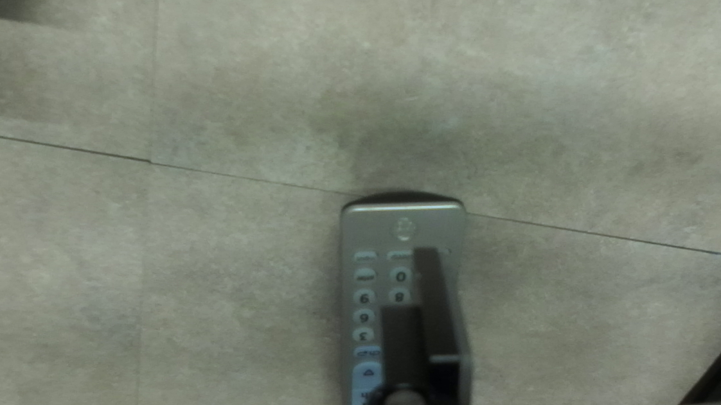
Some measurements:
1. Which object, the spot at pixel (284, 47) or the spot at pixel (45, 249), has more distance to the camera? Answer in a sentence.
That would be the spot at pixel (45, 249).
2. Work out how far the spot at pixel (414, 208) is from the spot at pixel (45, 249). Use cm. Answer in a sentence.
That's roughly 16 centimetres.
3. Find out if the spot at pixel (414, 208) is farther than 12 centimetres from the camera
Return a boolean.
true
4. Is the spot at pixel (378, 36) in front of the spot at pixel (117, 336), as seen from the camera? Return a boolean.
true
